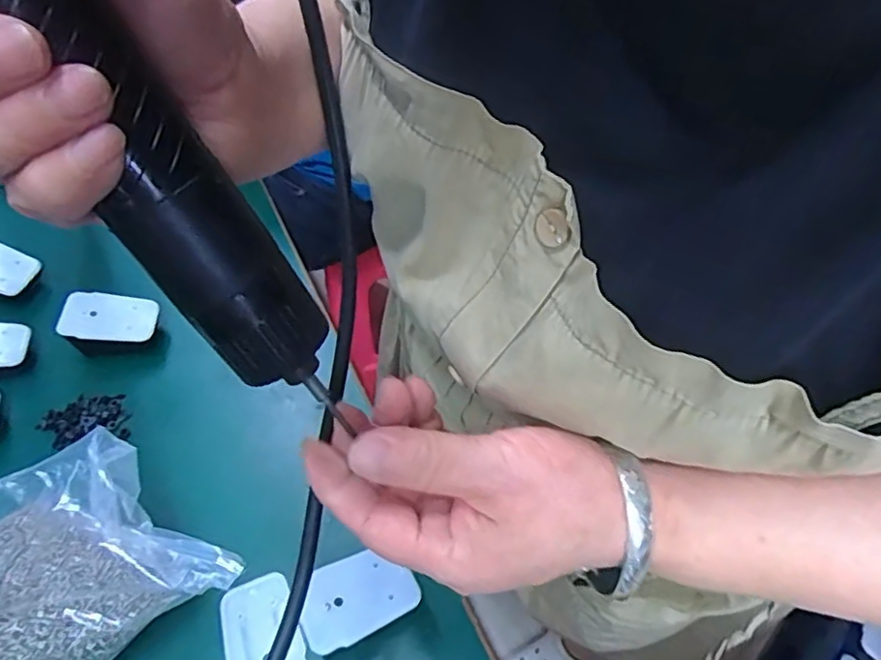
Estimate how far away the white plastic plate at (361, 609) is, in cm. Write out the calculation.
Edges: (300, 627), (410, 572)
Actual size ≈ 7.2 cm
Apparent size = √((410 - 300)² + (627 - 572)²) = 123 px
Focal length ≈ 620 px
Distance from the camera = focal length × actual size / apparent size = 620 × 7.2 / 123 = 36.3 cm
